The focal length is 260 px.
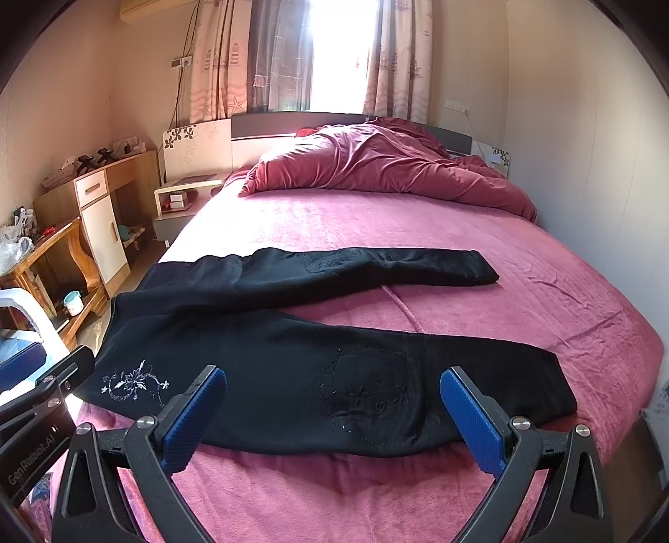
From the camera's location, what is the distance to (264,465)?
237 mm

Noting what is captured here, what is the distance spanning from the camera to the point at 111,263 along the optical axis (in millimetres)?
1160

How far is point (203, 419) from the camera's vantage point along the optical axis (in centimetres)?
8.5

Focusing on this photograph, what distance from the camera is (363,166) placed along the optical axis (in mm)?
1095

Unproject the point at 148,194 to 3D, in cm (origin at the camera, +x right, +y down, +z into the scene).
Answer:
(-157.7, -82.8, 170.3)

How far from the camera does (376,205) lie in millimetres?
968

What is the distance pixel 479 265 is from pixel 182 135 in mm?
2028

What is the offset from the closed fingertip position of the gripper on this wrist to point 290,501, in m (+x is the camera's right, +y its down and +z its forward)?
(-0.045, 0.187, 0.075)

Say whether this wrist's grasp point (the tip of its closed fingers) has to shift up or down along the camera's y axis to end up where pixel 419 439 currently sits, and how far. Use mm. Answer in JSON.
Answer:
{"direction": "down", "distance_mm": 141}

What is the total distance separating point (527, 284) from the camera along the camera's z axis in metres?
0.56

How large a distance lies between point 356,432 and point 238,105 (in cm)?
201.6

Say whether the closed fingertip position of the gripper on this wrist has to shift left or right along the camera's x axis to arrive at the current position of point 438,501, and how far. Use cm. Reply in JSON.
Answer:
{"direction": "right", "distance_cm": 11.8}

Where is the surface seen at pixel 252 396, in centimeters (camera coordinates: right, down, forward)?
(-10.0, 13.4, 29.9)

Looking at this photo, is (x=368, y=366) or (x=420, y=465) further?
(x=368, y=366)

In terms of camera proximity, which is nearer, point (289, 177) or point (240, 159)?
point (289, 177)

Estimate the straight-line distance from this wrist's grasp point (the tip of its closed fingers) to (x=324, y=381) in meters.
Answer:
0.21

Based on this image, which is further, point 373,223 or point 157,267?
point 373,223

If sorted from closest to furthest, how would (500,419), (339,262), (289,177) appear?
(500,419), (339,262), (289,177)

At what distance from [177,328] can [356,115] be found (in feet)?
6.03

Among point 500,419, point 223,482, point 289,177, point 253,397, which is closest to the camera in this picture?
point 500,419

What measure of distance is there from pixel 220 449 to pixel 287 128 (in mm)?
1879

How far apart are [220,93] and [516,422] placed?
211.1cm

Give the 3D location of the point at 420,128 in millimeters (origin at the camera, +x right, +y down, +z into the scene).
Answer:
(691, -1256, 1649)

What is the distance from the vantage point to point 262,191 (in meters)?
1.08

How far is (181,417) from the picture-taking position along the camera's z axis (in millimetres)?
71

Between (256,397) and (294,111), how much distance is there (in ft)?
6.09

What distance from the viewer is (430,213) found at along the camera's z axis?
3.119 ft
